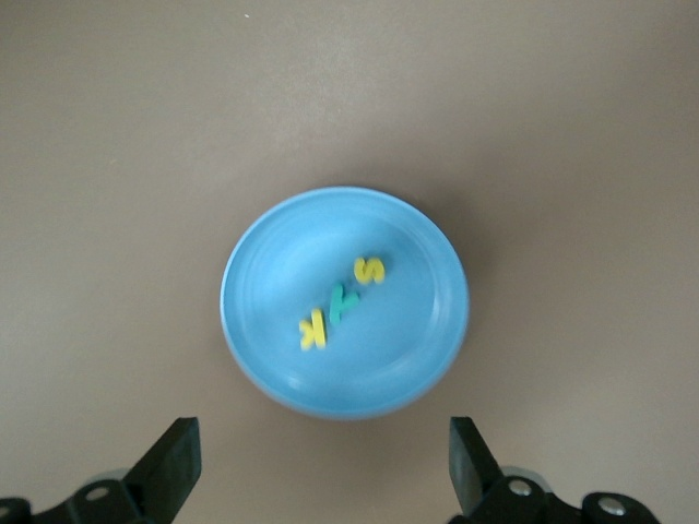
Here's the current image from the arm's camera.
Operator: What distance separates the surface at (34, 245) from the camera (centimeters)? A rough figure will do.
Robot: Estimated at 34 centimeters.
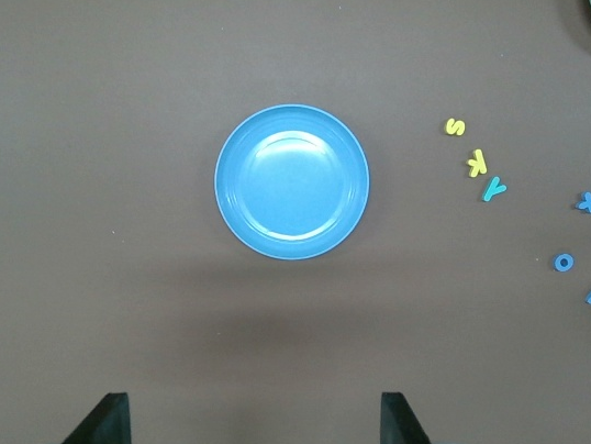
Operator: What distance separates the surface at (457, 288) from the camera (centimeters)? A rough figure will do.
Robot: Estimated at 60 centimeters.
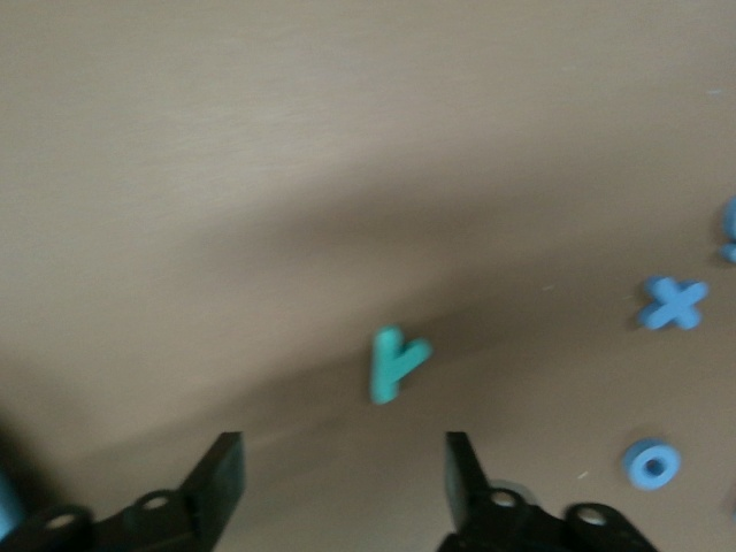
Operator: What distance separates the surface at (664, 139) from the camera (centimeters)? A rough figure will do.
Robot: Estimated at 19 centimeters.
